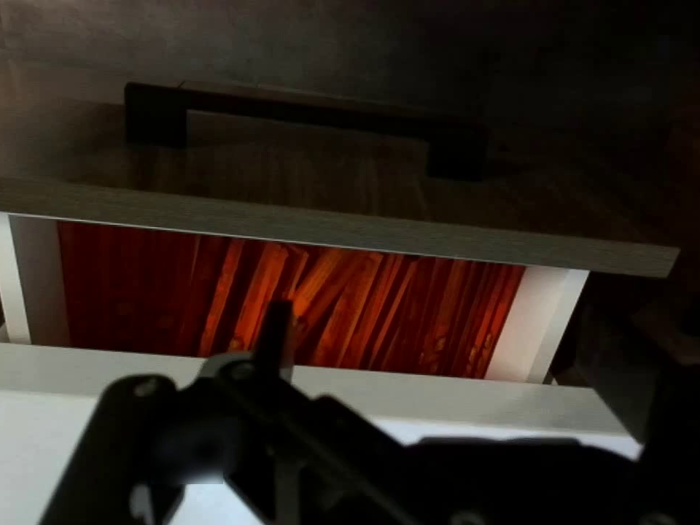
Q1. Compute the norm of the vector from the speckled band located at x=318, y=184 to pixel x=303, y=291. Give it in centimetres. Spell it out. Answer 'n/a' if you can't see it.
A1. n/a

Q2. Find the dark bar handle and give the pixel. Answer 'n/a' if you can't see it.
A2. x=310, y=115

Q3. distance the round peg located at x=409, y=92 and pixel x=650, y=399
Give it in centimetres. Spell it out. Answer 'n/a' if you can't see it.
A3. n/a

